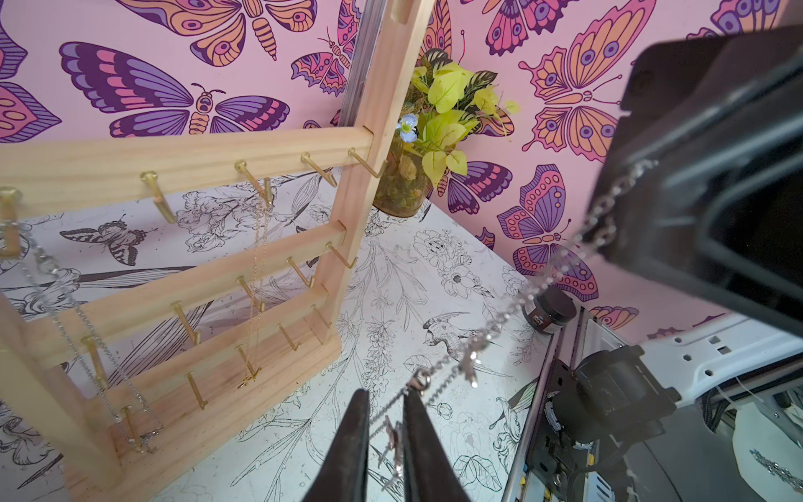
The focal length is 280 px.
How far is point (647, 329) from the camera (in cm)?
56.6
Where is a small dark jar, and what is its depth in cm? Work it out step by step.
Location: (549, 311)
Edges: (530, 325), (569, 297)
Size in the image = √((569 − 530)² + (325 − 297)²) = 48 px
Real size ≈ 9.1 cm
Distance = focal length × real size / size in the image = 280 × 9.1 / 48 = 53.1 cm
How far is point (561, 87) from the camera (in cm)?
52.1
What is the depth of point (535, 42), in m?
0.52
